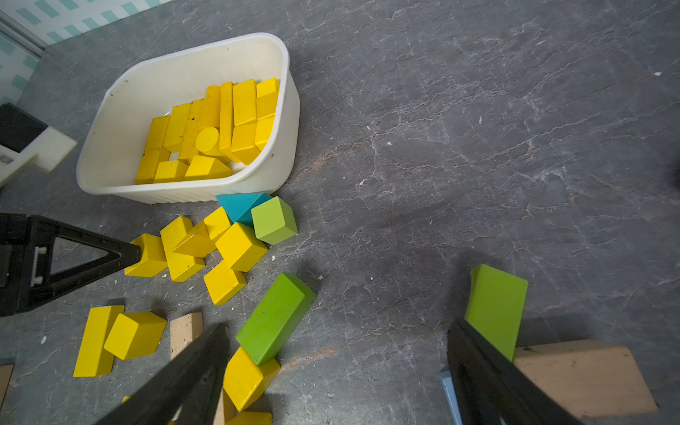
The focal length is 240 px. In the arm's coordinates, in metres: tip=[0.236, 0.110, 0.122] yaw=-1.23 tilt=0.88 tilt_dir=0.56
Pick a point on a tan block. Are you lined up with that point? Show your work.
Tan block: at (584, 375)
Where the gripper would land if it went straight down: (371, 326)
Offset right in the image ≈ 0.122 m
Offset up in the image ≈ -0.020 m
Image right, in the arm's axes = (cos(yaw), sin(yaw)) = (cos(-1.23), sin(-1.23)) = (0.334, -0.942)
Image up, in the arm's axes = (-sin(yaw), cos(yaw)) = (0.942, 0.334)
Move = offset right × image right + offset up × image up = 0.122 × (0.334, -0.942) + (-0.020) × (0.942, 0.334) = (0.022, -0.122) m
Goal = tip + move = (0.236, 0.110) + (0.022, -0.122) = (0.258, -0.012) m
Distance to move = √(0.022² + (-0.122)²) = 0.124 m
Lined up (within 0.02 m)? 0.124 ≥ 0.02, so no
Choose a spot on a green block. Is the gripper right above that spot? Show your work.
Green block: at (496, 309)
Where the gripper would land if it went straight down: (371, 326)
Offset right in the image ≈ 0.085 m
Offset up in the image ≈ 0.012 m
Image right, in the arm's axes = (cos(yaw), sin(yaw)) = (cos(-1.23), sin(-1.23)) = (0.334, -0.942)
Image up, in the arm's axes = (-sin(yaw), cos(yaw)) = (0.942, 0.334)
Move = offset right × image right + offset up × image up = 0.085 × (0.334, -0.942) + 0.012 × (0.942, 0.334) = (0.040, -0.076) m
Goal = tip + move = (0.236, 0.110) + (0.040, -0.076) = (0.276, 0.034) m
Distance to move = √(0.040² + (-0.076)²) = 0.086 m
Lined up (within 0.02 m)? 0.086 ≥ 0.02, so no
